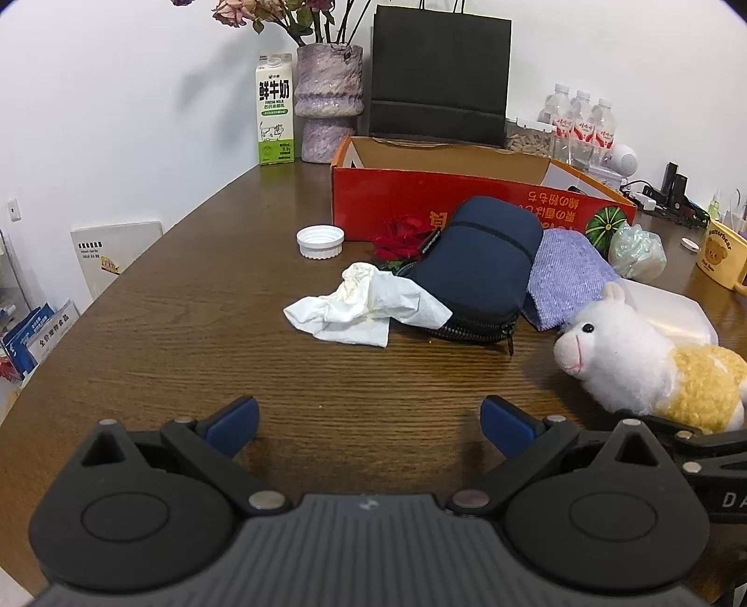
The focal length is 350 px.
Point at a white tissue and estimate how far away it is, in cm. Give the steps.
Location: (356, 313)
Opposite edges: (363, 344), (373, 266)
Span in pixels = √((373 − 363)² + (344 − 266)²) = 79 px
Real span ≈ 5.0 cm
Depth = focal length × real span ÷ span in pixels = 350 × 5.0 ÷ 79 = 22.2 cm
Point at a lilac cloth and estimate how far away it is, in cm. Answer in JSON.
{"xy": [569, 275], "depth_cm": 24.8}
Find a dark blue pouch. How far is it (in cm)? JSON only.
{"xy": [475, 268], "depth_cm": 20.3}
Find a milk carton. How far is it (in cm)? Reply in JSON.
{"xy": [273, 68], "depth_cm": 53.0}
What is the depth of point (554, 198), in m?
0.287
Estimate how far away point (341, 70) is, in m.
0.514
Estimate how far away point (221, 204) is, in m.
0.432
